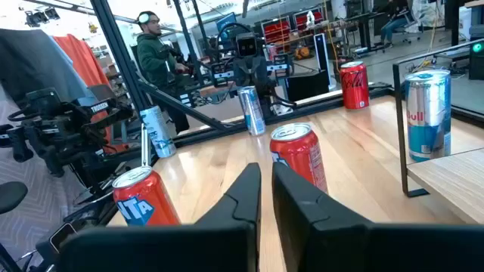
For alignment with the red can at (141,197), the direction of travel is left.
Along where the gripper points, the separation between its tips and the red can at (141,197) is 16.9 centimeters.
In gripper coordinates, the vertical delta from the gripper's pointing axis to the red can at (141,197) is 12.7 centimeters down.
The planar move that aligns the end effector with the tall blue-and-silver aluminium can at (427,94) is 21.1 centimeters to the right and 0.2 centimeters up.
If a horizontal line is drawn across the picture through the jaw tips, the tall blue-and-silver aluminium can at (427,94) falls above it.
